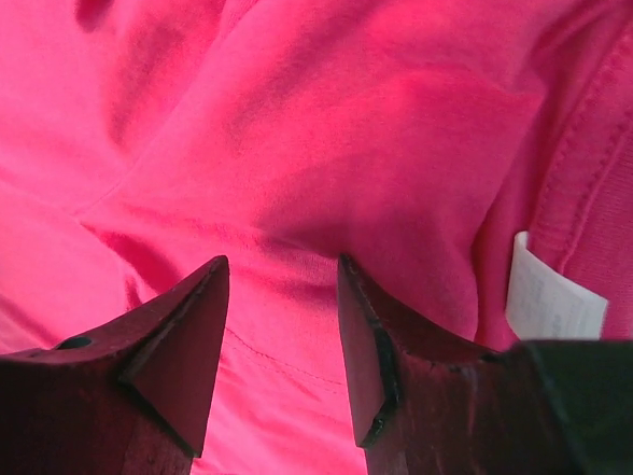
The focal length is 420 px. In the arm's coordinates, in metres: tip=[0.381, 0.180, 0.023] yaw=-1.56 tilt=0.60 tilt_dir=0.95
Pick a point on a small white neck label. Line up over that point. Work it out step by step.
Small white neck label: pixel (552, 303)
Spot straight below the gripper: (286, 262)
Offset right in the picture ~ 0.081 m
Offset up in the picture ~ 0.012 m (as if seen from straight overhead; perspective puts the point's pixel below the landing spot)
Picture right, in the arm's axes = (cos(yaw), sin(yaw)) = (cos(-1.56), sin(-1.56)) = (0.011, -1.000)
Picture up, in the arm's axes = (-sin(yaw), cos(yaw)) = (1.000, 0.011)
Move = offset right * picture right + offset up * picture up = 0.081 * (0.011, -1.000) + 0.012 * (1.000, 0.011) = (0.013, -0.081) m
Target = tip + move = (0.381, 0.180) + (0.013, -0.081) = (0.394, 0.099) m
Distance to move = sqrt(0.013**2 + (-0.081)**2) = 0.082 m
Already lined up (within 0.02 m)? 0.082 >= 0.02, so no
